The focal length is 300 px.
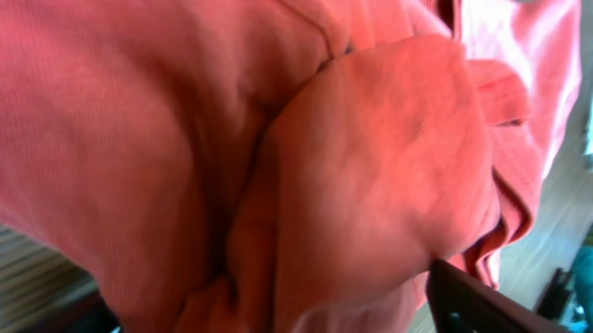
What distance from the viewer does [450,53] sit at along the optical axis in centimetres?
10.1

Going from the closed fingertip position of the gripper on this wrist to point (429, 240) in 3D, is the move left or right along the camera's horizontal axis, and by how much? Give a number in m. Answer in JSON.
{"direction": "right", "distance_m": 0.041}

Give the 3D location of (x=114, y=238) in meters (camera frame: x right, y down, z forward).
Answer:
(-0.044, 0.017, 0.073)

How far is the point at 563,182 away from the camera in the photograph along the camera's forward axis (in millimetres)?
446

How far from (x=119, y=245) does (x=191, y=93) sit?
42 mm

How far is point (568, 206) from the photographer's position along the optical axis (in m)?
0.485

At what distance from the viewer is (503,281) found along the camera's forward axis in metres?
0.325

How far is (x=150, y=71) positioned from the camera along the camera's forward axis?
2.99 inches

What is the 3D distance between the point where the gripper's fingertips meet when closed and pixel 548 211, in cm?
47.2

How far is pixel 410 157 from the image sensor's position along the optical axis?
0.091 meters

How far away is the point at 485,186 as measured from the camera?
98mm

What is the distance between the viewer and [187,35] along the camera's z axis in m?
0.077

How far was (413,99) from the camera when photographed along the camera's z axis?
9.5 cm

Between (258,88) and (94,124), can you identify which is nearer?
(94,124)

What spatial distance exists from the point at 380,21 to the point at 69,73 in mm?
111

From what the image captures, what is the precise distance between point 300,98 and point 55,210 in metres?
0.067

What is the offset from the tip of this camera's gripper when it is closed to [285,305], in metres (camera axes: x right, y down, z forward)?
(-0.002, 0.001, -0.019)

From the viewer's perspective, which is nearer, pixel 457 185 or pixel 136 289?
pixel 136 289

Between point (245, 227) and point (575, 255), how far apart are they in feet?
2.514

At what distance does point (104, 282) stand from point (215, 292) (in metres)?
0.027

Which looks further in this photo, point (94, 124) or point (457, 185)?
point (457, 185)

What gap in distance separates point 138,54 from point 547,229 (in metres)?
0.532

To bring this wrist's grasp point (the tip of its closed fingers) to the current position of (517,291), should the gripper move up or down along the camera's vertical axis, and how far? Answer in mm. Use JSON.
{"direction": "down", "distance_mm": 118}

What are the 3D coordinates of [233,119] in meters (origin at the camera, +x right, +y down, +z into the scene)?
(-0.018, -0.014, 0.087)

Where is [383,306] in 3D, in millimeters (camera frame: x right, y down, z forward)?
(27, 43, 93)
